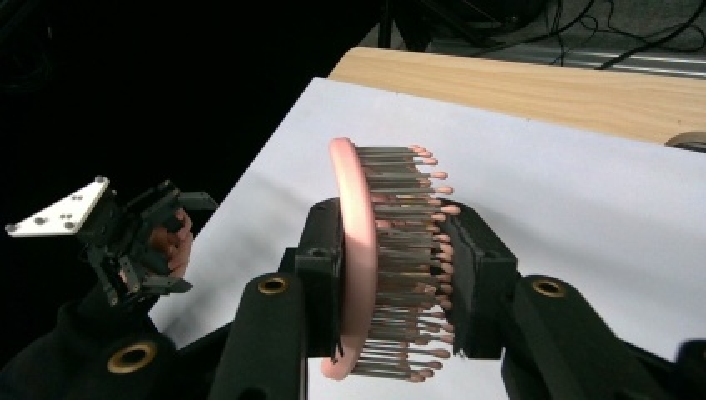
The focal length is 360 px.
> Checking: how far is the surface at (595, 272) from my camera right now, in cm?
About 31.3 centimeters.
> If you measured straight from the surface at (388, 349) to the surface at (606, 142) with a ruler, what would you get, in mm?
Straight line: 375 millimeters.
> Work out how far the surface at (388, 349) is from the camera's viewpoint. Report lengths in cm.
Roughly 9.2 centimeters.
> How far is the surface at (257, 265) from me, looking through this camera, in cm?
Maybe 51.4 centimeters.
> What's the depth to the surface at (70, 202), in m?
Close to 0.342 meters.
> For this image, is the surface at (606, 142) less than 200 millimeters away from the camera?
No
